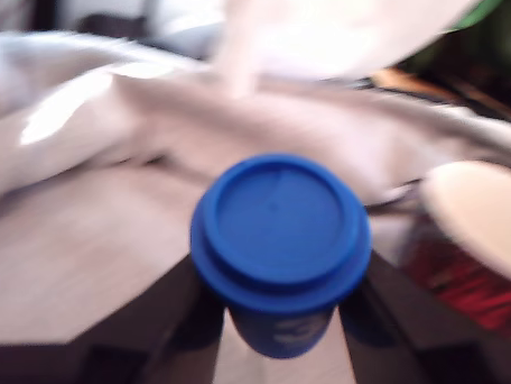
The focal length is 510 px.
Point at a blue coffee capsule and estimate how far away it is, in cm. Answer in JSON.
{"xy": [281, 227], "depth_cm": 9.5}
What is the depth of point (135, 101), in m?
0.29
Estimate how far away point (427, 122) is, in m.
0.41
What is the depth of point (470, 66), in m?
0.52
